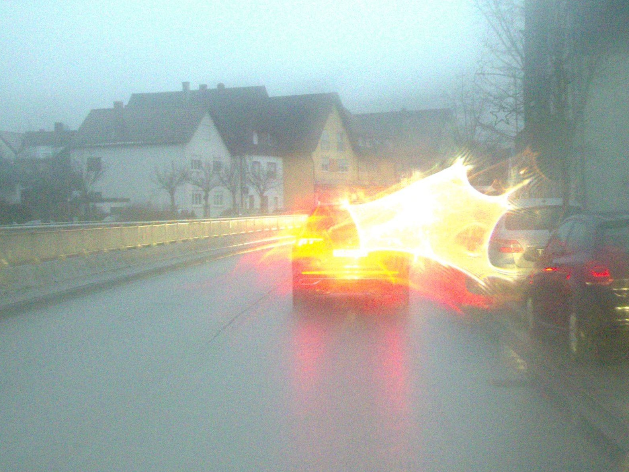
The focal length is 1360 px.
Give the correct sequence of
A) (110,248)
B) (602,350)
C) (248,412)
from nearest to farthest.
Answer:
1. (248,412)
2. (602,350)
3. (110,248)

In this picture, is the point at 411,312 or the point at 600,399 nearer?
the point at 600,399

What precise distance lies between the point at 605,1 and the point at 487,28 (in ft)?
6.83

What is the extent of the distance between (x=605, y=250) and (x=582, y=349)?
1025mm

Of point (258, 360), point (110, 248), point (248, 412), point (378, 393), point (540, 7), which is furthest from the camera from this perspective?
point (110, 248)

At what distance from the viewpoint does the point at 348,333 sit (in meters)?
19.9

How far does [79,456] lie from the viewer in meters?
8.56

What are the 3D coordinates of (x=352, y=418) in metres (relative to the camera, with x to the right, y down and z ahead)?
(0.28, 1.34, 10.12)

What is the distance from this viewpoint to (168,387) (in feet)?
39.2

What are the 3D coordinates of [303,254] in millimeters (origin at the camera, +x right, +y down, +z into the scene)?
(-167, 271, 20049)

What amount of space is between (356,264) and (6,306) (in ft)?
16.5

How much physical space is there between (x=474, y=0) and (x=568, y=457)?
10.2m

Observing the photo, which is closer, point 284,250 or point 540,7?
point 540,7

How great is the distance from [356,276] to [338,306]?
1.68 feet

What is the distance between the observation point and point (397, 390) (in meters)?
11.7

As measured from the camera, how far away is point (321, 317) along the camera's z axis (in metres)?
20.0

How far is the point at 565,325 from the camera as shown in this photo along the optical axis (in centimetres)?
1263

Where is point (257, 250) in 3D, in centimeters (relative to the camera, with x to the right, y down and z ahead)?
(-83, 21, 1990)

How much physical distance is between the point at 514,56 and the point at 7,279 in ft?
29.1

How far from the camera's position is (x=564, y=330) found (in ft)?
41.9

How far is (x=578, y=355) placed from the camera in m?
13.3

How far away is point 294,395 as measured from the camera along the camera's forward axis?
11389mm

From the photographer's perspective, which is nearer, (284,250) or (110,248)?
(284,250)
